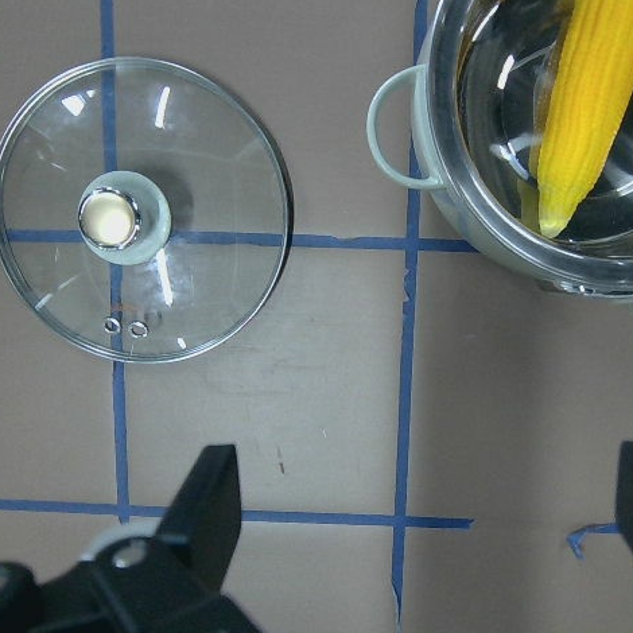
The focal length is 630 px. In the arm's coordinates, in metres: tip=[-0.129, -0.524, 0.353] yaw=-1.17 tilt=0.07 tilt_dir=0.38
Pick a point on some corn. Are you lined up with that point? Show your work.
Corn: pixel (591, 94)
Where the gripper would land: (405, 298)
Error right in the image ≈ 0.117 m
Error up in the image ≈ 0.137 m
Image right, in the arm's axes = (cos(yaw), sin(yaw)) = (cos(-1.17), sin(-1.17)) = (0.390, -0.921)
Image up, in the arm's axes = (-sin(yaw), cos(yaw)) = (0.921, 0.390)
Move = error right · image right + error up · image up = 0.117 · (0.390, -0.921) + 0.137 · (0.921, 0.390) = (0.172, -0.054) m
Target = tip + move = (-0.129, -0.524) + (0.172, -0.054) = (0.043, -0.578) m
Length of the move = √(0.172² + (-0.054)²) = 0.180 m
Lined up (within 0.02 m)? 0.180 ≥ 0.02, so no
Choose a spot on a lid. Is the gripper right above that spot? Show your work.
Lid: pixel (209, 190)
Where the gripper would land: (405, 298)
Error right in the image ≈ -0.154 m
Error up in the image ≈ 0.088 m
Image right, in the arm's axes = (cos(yaw), sin(yaw)) = (cos(-1.17), sin(-1.17)) = (0.390, -0.921)
Image up, in the arm's axes = (-sin(yaw), cos(yaw)) = (0.921, 0.390)
Move = error right · image right + error up · image up = -0.154 · (0.390, -0.921) + 0.088 · (0.921, 0.390) = (0.021, 0.176) m
Target = tip + move = (-0.129, -0.524) + (0.021, 0.176) = (-0.108, -0.348) m
Length of the move = √(0.021² + 0.176²) = 0.177 m
Lined up (within 0.02 m)? 0.177 ≥ 0.02, so no
